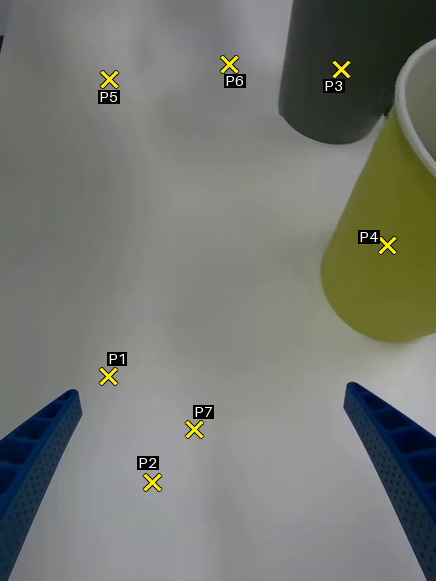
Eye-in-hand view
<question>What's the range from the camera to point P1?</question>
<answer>In camera coordinates, point P1 has a depth of 0.369 m.</answer>
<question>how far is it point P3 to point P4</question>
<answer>The real-world distance between point P3 and point P4 is approximately 0.285 m.</answer>
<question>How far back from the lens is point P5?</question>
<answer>The distance between the lens and point P5 is 0.569 m.</answer>
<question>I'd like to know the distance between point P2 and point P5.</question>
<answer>A string stretched from point P2 to point P5 would measure 0.584 m.</answer>
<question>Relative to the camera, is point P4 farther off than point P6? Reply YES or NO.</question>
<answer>NO</answer>
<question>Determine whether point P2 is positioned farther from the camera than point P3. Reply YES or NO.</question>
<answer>NO</answer>
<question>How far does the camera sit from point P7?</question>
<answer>The photo places point P7 at a depth of 0.357 m.</answer>
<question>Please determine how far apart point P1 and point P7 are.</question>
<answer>Point P7 lies at a distance from point P1 of about 0.104 m.</answer>
